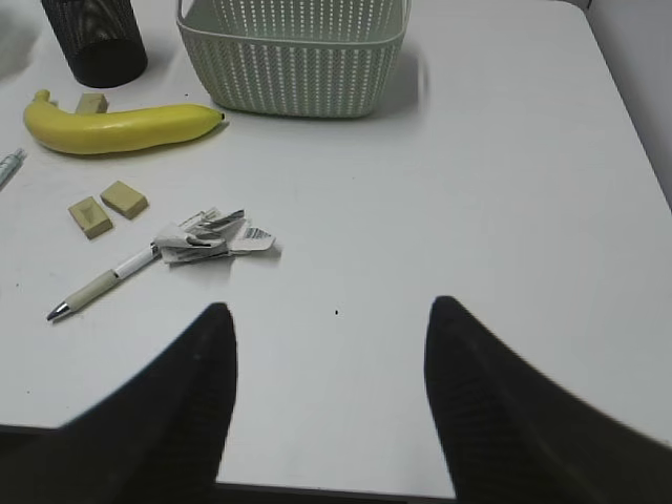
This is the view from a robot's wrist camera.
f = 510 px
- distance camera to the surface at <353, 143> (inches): 19.4
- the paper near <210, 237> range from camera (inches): 15.9
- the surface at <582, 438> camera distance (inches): 2.7
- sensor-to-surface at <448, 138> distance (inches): 19.6
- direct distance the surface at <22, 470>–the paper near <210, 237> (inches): 13.8
